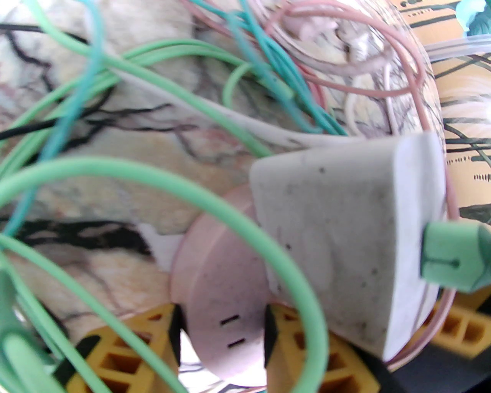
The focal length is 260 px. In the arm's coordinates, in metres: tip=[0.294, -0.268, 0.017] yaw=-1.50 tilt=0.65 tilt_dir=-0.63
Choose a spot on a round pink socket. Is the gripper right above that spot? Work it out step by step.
Round pink socket: at (215, 283)
Going straight down, the gripper lands at: (210, 307)
Offset right in the picture ≈ -0.001 m
Offset up in the picture ≈ 0.012 m
Picture right, in the arm's axes = (cos(yaw), sin(yaw)) = (cos(-1.50), sin(-1.50)) = (0.071, -0.997)
Picture up, in the arm's axes = (-sin(yaw), cos(yaw)) = (0.997, 0.071)
Move = offset right · picture right + offset up · picture up = -0.001 · (0.071, -0.997) + 0.012 · (0.997, 0.071) = (0.012, 0.002) m
Target = tip + move = (0.294, -0.268) + (0.012, 0.002) = (0.306, -0.266) m
Length of the move = √(0.012² + 0.002²) = 0.012 m
Lined up (within 0.02 m)? 0.012 < 0.02, so yes
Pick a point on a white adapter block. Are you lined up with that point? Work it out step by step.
White adapter block: at (345, 238)
Going straight down, the gripper lands at: (210, 307)
Offset right in the picture ≈ 0.008 m
Offset up in the picture ≈ 0.034 m
Picture right, in the arm's axes = (cos(yaw), sin(yaw)) = (cos(-1.50), sin(-1.50)) = (0.071, -0.997)
Picture up, in the arm's axes = (-sin(yaw), cos(yaw)) = (0.997, 0.071)
Move = offset right · picture right + offset up · picture up = 0.008 · (0.071, -0.997) + 0.034 · (0.997, 0.071) = (0.034, -0.006) m
Target = tip + move = (0.294, -0.268) + (0.034, -0.006) = (0.328, -0.274) m
Length of the move = √(0.034² + (-0.006)²) = 0.035 m
Lined up (within 0.02 m)? 0.035 ≥ 0.02, so no
